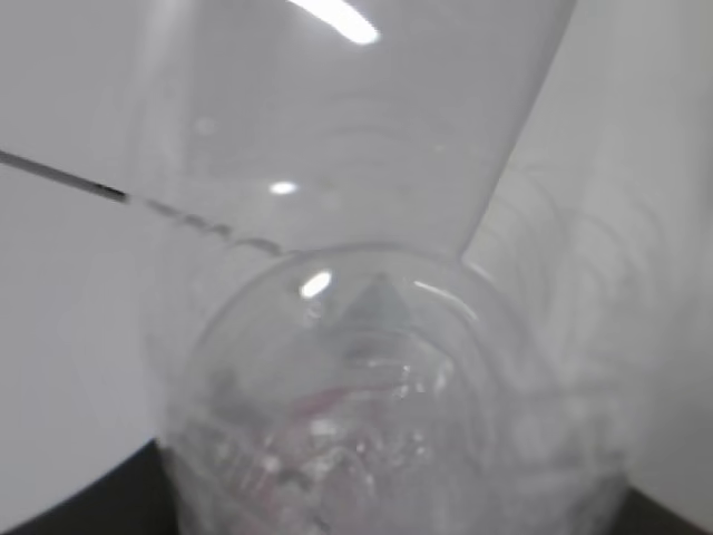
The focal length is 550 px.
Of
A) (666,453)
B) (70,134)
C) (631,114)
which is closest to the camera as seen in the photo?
(666,453)

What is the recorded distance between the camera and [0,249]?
36.9cm

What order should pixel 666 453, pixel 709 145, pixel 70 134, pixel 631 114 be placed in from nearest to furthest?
1. pixel 666 453
2. pixel 709 145
3. pixel 631 114
4. pixel 70 134

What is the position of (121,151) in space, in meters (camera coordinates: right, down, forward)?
(-0.157, -0.066, 0.370)

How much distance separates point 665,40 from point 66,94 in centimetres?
35.7

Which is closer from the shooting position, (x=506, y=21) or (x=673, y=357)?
(x=673, y=357)

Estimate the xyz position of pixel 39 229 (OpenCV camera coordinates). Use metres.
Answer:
(-0.213, -0.014, 0.371)

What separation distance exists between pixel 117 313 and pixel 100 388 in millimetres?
60

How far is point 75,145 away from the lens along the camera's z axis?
362mm

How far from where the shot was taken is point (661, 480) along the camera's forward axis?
0.712ft

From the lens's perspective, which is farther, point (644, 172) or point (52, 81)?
point (52, 81)

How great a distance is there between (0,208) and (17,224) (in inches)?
0.54

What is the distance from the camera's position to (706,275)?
230 mm

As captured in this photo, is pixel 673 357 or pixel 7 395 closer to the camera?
pixel 673 357

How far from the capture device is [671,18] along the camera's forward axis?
30.3cm

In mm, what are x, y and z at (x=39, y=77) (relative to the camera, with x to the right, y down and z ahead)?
(-199, -108, 348)

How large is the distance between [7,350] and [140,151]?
171 millimetres

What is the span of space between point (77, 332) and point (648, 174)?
37.9 centimetres

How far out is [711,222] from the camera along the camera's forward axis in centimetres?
23.7

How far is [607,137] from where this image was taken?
0.32 m

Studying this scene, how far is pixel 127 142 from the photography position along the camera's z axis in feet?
1.21

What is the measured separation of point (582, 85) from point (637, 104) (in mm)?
57

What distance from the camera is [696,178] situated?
0.826 feet
